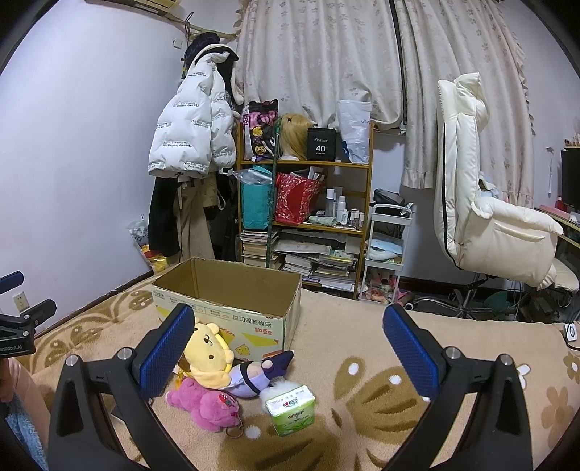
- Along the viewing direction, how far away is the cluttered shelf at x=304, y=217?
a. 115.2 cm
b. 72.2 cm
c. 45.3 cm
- a
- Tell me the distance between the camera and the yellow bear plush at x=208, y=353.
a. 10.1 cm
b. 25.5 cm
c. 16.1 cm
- b
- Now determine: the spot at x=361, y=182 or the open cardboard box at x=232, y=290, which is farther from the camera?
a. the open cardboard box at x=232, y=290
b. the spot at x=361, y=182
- b
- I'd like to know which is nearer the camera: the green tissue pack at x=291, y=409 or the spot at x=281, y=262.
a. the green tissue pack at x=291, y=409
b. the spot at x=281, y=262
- a
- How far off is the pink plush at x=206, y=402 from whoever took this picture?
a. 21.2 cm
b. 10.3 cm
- a
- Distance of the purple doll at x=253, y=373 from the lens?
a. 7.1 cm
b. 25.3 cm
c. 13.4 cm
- b
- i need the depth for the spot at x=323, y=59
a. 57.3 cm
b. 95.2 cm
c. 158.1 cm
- b
